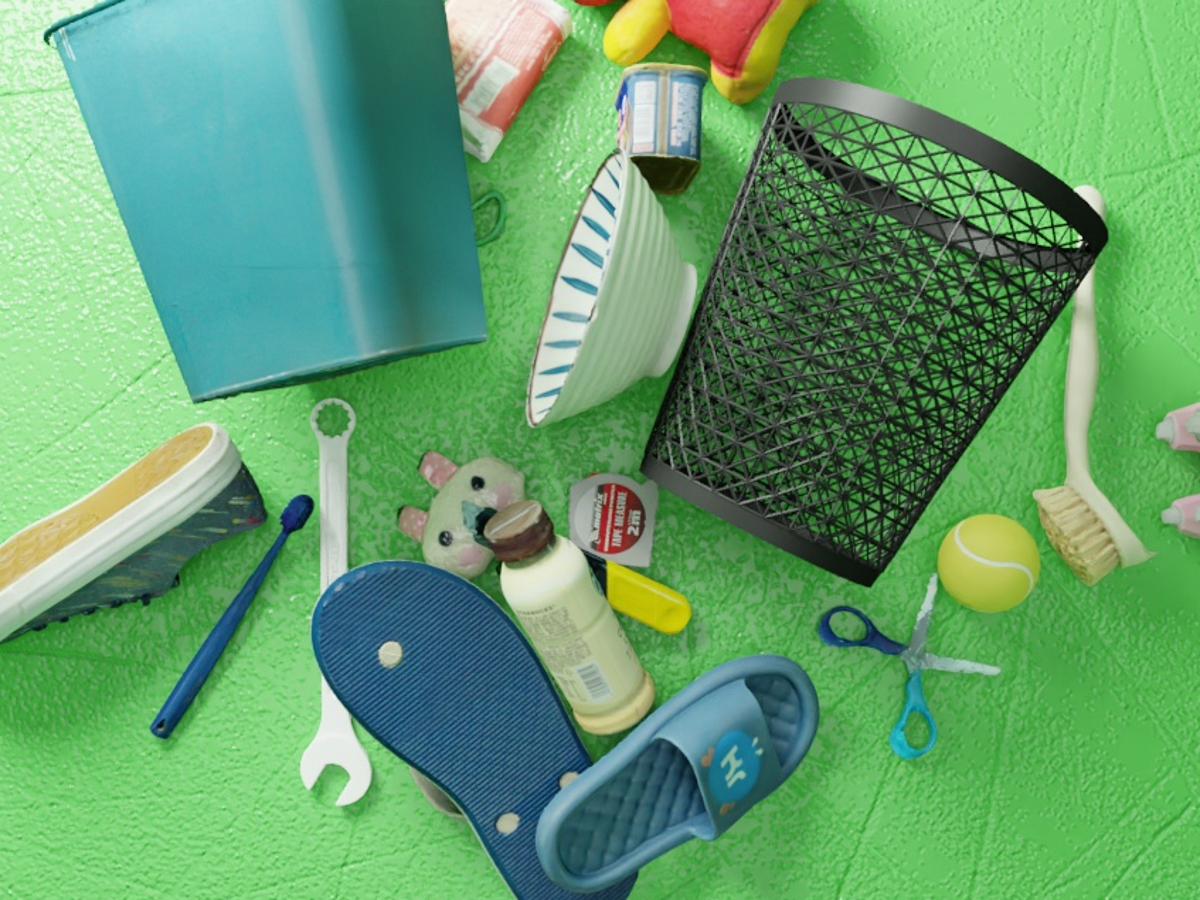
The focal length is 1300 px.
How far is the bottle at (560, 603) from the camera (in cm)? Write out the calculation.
Edges: (505, 507), (627, 729)
True size across the view ~ 16.1 cm
Size in the image = sqrt((627 - 505)**2 + (729 - 507)**2) = 253 px
Distance = focal length * true size / size in the image = 1300 * 16.1 / 253 = 82.7 cm
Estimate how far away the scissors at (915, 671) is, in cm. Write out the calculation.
Edges: (836, 606), (928, 752)
True size across the view ~ 11.8 cm
Size in the image = sqrt((928 - 836)**2 + (752 - 606)**2) = 173 px
Distance = focal length * true size / size in the image = 1300 * 11.8 / 173 = 88.7 cm
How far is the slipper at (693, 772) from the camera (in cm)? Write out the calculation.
Edges: (553, 882), (805, 672)
True size across the view ~ 21.2 cm
Size in the image = sqrt((805 - 553)**2 + (882 - 672)**2) = 328 px
Distance = focal length * true size / size in the image = 1300 * 21.2 / 328 = 84.0 cm
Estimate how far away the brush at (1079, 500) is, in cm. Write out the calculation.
Edges: (1077, 186), (1125, 567)
True size across the view ~ 25.9 cm
Size in the image = sqrt((1125 - 1077)**2 + (567 - 186)**2) = 384 px
Distance = focal length * true size / size in the image = 1300 * 25.9 / 384 = 87.7 cm
